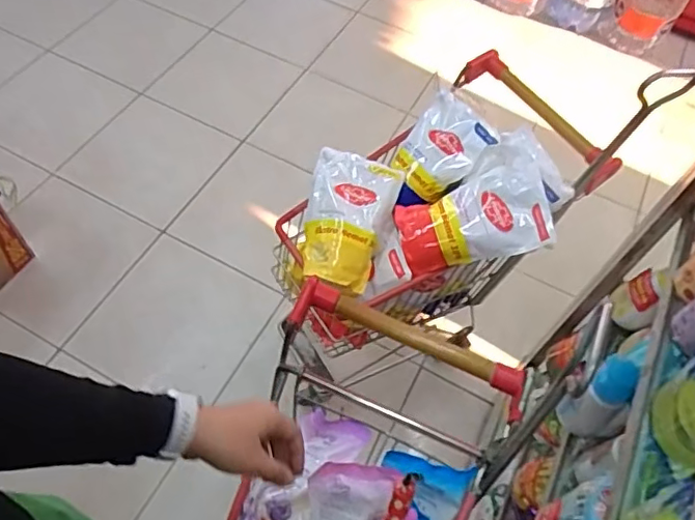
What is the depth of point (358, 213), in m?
0.98
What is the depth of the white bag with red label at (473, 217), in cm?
96.4
